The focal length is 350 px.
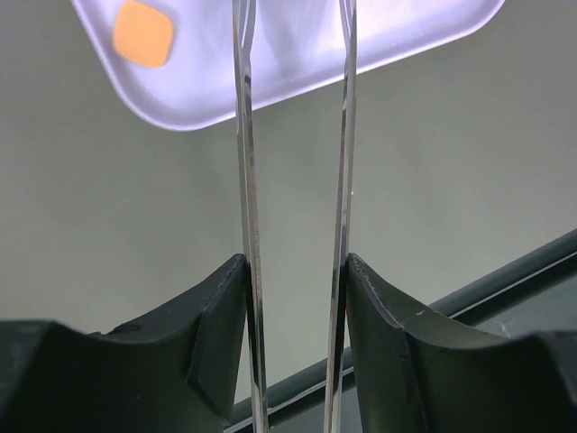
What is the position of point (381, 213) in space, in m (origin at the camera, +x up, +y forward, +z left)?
(0.003, 0.241, -0.061)

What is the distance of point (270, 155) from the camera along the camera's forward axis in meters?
0.216

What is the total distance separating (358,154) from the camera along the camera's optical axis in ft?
0.732

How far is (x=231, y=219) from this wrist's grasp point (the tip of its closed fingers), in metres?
0.091

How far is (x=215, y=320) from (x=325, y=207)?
6.04 inches

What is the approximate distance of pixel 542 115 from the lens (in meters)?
0.229

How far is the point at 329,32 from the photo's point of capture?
0.634 feet

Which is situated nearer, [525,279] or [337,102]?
[337,102]

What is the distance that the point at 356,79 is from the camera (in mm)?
206

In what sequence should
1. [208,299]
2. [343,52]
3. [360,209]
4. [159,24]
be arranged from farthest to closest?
[360,209], [343,52], [159,24], [208,299]

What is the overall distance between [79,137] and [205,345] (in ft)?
0.564

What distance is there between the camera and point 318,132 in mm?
215

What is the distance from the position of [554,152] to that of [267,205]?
20.0cm

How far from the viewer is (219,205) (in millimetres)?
224

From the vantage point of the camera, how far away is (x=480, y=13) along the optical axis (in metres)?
0.194

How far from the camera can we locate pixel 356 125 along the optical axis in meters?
0.216

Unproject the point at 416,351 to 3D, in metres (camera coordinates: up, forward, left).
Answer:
(-0.022, 0.058, -0.021)

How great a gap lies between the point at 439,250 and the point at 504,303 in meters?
0.085

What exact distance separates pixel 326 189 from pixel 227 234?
7.1 centimetres

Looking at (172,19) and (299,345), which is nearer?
(172,19)

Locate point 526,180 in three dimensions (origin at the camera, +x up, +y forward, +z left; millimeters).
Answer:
(26, 246, -165)

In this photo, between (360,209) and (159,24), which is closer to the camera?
(159,24)

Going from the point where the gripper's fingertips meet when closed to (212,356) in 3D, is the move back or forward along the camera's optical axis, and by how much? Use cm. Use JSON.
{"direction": "back", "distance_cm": 6.1}

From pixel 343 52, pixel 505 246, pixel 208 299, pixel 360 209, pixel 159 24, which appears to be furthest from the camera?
pixel 505 246

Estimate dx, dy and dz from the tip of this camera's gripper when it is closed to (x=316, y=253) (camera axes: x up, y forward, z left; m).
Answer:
(-0.006, 0.097, -0.016)

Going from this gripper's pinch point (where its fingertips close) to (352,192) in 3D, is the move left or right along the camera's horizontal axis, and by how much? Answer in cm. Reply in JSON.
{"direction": "right", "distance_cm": 3.8}

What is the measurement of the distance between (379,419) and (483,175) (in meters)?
0.204
